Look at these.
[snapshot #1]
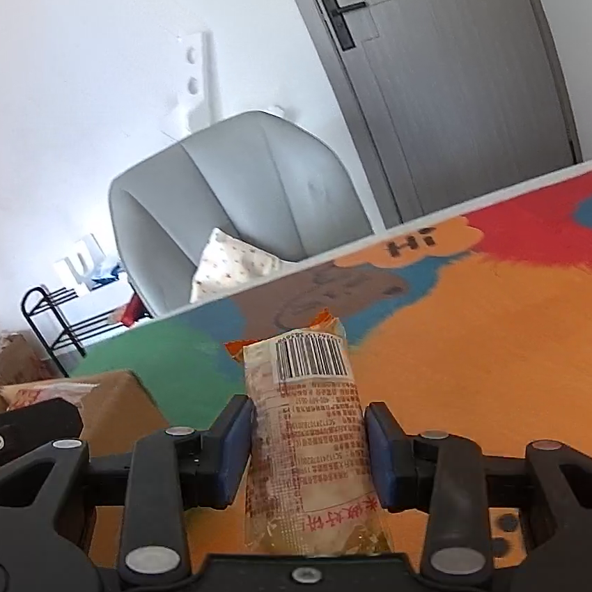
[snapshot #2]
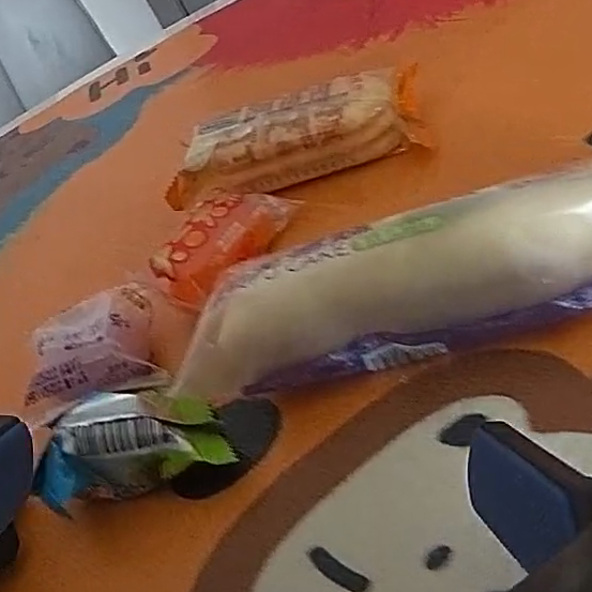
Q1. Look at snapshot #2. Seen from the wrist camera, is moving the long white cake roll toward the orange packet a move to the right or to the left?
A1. left

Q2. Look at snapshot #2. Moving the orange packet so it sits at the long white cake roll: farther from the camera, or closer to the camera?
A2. closer

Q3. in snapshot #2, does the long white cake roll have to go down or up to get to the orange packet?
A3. up

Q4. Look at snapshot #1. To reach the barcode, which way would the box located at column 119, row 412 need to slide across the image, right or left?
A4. right

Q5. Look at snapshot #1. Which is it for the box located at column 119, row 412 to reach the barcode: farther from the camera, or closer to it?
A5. closer

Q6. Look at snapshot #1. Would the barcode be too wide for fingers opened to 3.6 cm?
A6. no

